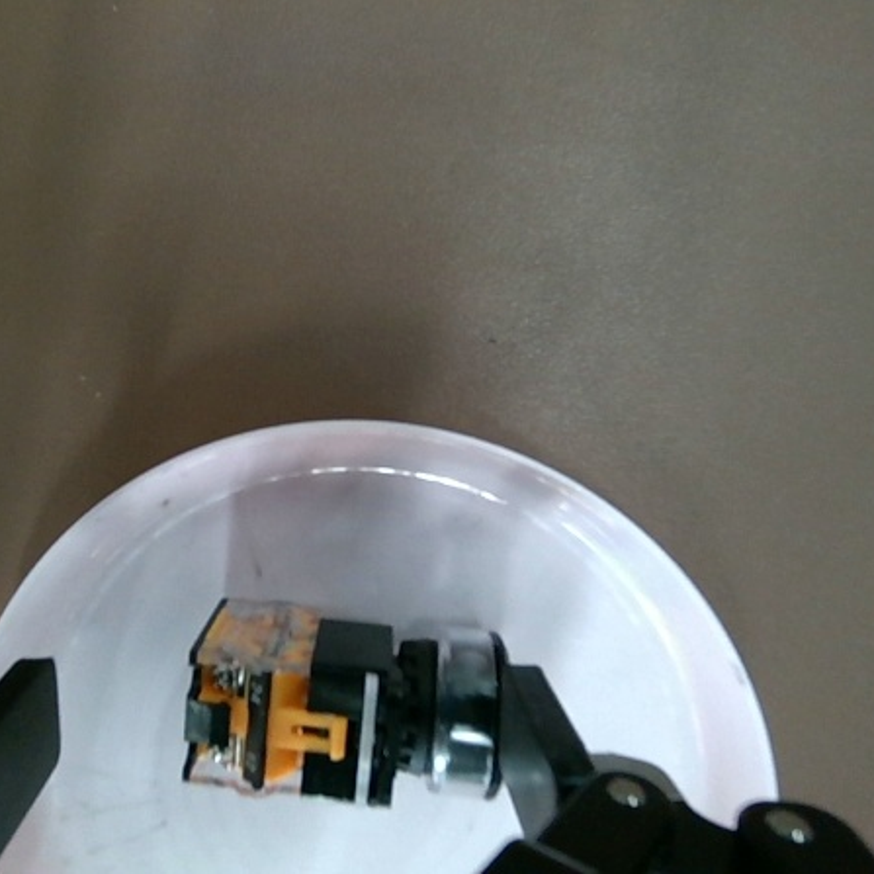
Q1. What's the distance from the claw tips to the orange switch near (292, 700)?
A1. Roughly 1.4 cm

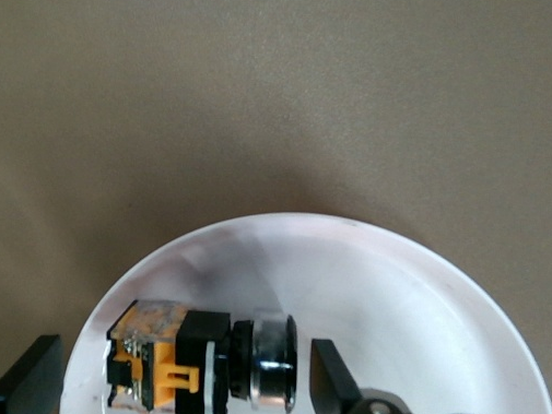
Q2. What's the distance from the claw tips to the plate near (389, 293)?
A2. Roughly 8.0 cm

